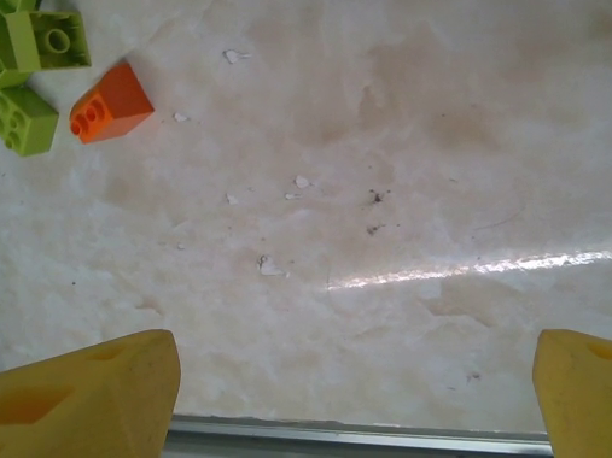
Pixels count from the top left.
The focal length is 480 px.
**To approach the orange lego at (116, 105) from its side facing toward the gripper, should you come in from the right or left, in the camera's view?**
Right.

**Shifting the gripper to the camera's left: is that moving closer to the orange lego at (116, 105)?**
Yes.

**Is a rightward sweep from the image centre the one that risks meeting the lime green lego at (24, 119)?**
No.

**Is the left half of the image free of the lime green lego at (24, 119)?**
No.

